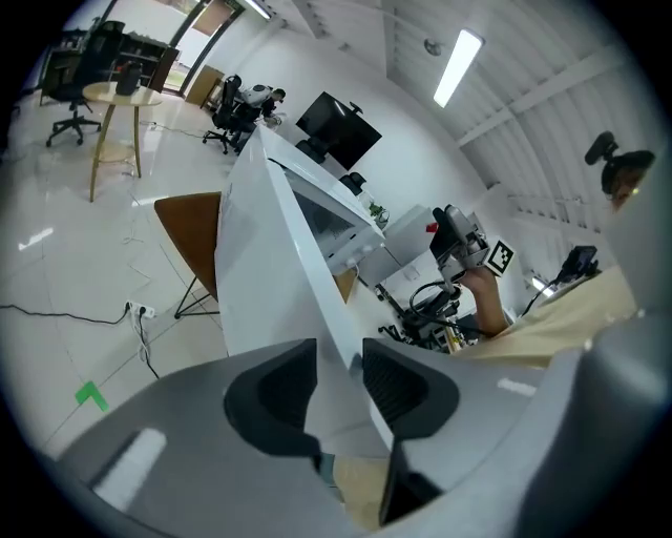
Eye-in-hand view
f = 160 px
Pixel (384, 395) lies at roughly 0.065 m from the camera.
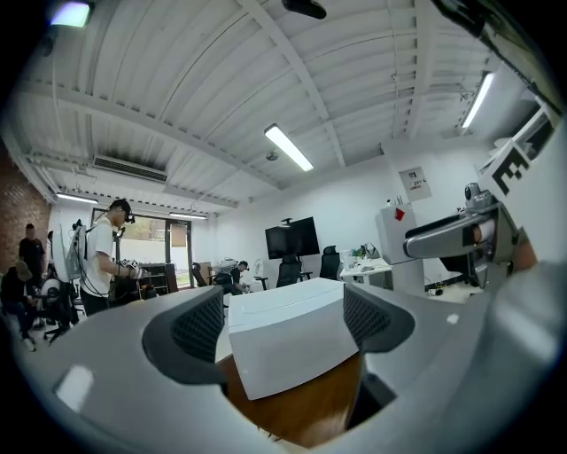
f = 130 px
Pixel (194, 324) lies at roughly 0.048 m from the camera.
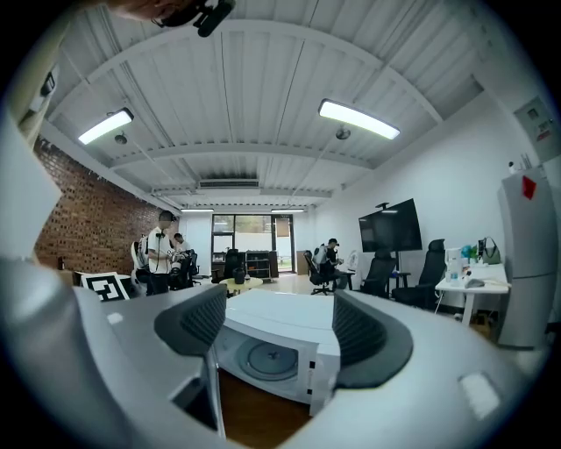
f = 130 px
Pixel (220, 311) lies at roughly 0.074 m from the camera.
